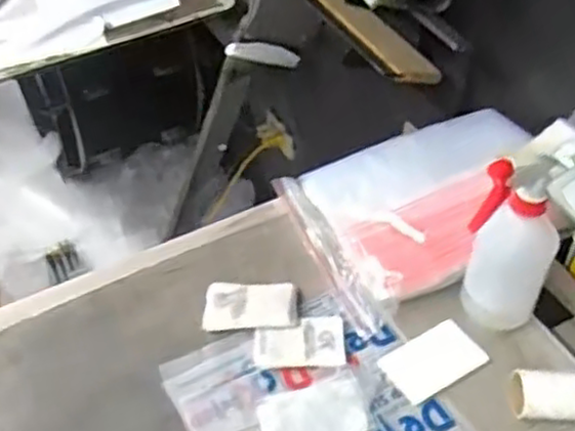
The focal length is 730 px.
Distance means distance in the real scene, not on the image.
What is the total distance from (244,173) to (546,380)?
3.889ft

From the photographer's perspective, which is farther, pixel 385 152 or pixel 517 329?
pixel 385 152

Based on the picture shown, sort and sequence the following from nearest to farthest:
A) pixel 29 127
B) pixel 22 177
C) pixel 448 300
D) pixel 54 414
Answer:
pixel 54 414
pixel 448 300
pixel 22 177
pixel 29 127

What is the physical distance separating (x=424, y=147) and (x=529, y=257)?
0.788 ft

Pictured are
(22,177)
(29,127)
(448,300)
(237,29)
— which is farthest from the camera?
(29,127)

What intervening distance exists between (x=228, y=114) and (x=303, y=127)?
350mm

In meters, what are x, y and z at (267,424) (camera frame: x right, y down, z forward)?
(-0.019, 0.195, 0.681)

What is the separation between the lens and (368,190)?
0.890m

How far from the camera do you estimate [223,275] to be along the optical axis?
814 millimetres

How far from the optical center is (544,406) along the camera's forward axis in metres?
0.673

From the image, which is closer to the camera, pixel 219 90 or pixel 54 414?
pixel 54 414

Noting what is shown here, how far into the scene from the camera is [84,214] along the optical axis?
6.526ft

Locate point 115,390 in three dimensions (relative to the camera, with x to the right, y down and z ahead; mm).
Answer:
(-170, 173, 714)

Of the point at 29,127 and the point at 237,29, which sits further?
the point at 29,127

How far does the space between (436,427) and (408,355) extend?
7.8 centimetres

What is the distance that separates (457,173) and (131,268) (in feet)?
1.301

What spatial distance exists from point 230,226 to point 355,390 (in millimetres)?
254

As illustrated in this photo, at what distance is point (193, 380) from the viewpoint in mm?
724

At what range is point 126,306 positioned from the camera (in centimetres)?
78.6

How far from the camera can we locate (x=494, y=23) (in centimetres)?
92.1

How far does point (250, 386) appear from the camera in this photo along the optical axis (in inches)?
28.36

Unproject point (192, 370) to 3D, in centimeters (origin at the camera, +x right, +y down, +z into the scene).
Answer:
(-9.6, 15.6, 73.2)

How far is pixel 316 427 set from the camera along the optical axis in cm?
68.4
